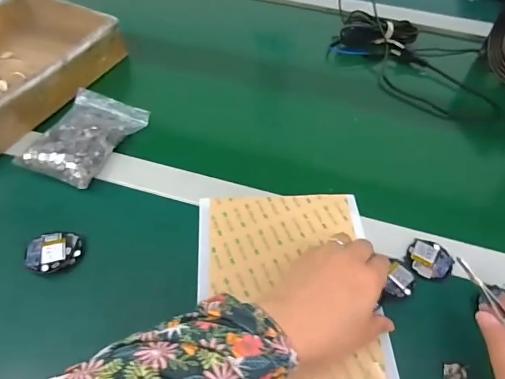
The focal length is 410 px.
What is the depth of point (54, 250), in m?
0.390
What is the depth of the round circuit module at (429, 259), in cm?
40.0
